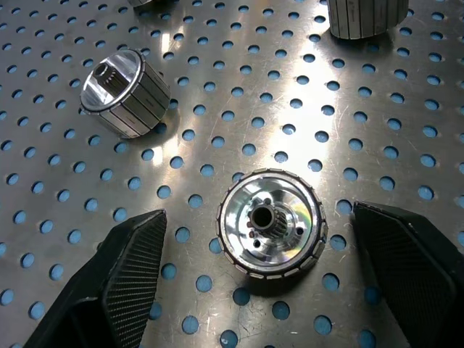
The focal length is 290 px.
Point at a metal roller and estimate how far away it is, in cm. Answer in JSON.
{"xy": [355, 19], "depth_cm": 13.7}
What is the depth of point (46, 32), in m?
0.19
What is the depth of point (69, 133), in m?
0.15
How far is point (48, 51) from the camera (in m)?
0.18
